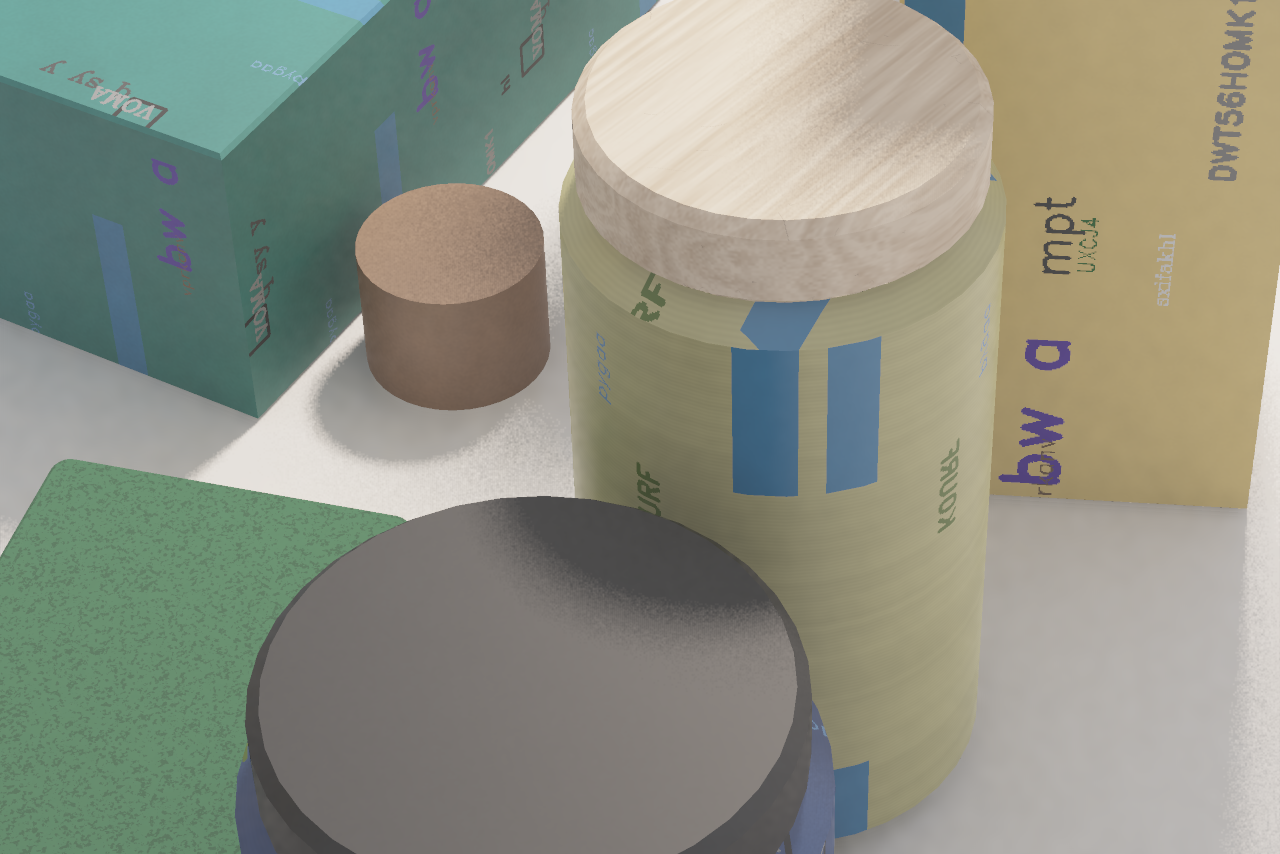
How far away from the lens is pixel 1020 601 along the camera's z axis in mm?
591

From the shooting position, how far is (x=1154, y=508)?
60.8cm

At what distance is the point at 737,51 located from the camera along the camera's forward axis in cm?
49.0

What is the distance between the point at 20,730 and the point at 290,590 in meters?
0.052

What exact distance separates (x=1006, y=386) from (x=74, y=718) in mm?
173

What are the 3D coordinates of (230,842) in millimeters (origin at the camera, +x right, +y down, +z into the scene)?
(-64, 65, 524)

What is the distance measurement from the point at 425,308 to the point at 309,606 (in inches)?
6.28

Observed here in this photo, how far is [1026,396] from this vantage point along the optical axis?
1.946 feet

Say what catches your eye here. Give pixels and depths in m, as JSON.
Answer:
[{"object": "jar", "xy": [802, 340], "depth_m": 0.471}]

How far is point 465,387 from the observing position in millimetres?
628

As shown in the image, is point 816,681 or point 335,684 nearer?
point 335,684

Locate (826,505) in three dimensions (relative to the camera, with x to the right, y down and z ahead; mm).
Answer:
(28, 12, 492)

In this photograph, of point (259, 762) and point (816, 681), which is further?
point (816, 681)

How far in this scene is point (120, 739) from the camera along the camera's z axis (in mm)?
540

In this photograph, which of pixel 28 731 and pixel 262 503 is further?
pixel 262 503

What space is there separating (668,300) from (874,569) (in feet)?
0.192

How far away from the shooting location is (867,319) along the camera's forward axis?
0.473 meters

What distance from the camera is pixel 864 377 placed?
1.565 ft
